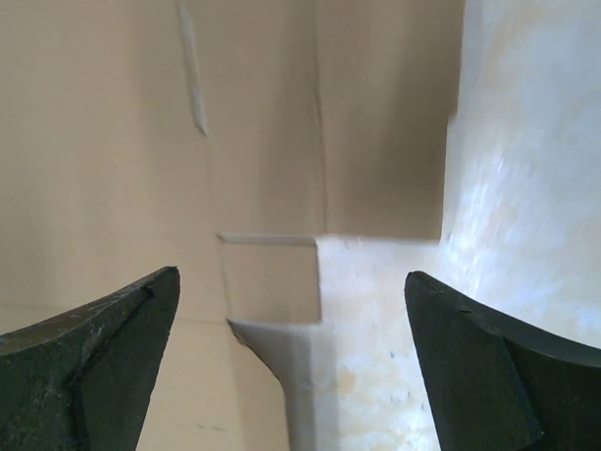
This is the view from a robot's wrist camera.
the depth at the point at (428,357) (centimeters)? 12.3
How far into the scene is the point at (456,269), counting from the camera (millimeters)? 200
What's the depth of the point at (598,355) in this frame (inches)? 2.7
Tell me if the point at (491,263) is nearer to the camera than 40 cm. yes
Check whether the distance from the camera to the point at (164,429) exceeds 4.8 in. yes
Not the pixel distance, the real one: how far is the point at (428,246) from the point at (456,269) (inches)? 0.8
